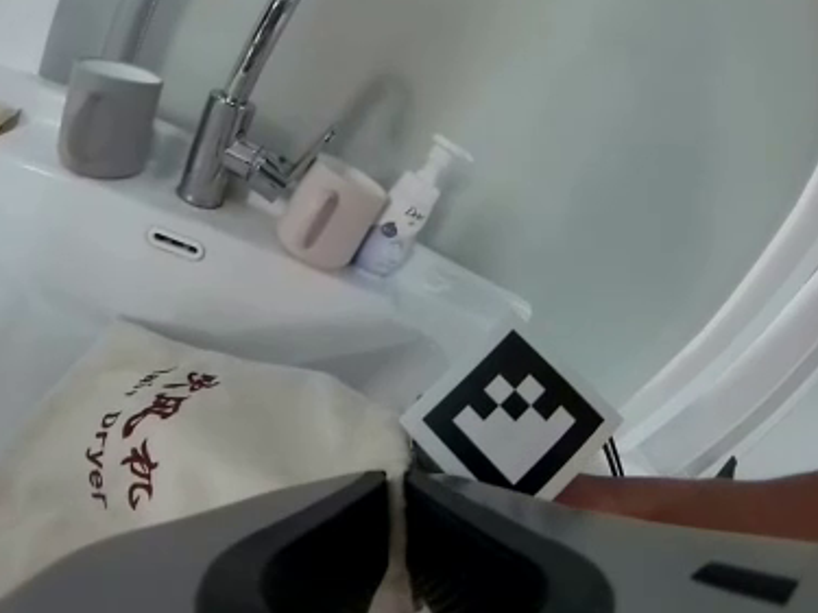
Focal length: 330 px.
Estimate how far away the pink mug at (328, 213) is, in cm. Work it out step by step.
True size ≈ 7.8 cm
Opposite edges: (294, 193), (365, 236)
Size in pixels = √((365 - 294)² + (236 - 193)²) = 83 px
Distance from the camera = focal length × true size / size in pixels = 330 × 7.8 / 83 = 31.0 cm
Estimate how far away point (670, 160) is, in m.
0.534
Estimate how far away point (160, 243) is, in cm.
26.2
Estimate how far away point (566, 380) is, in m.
0.109
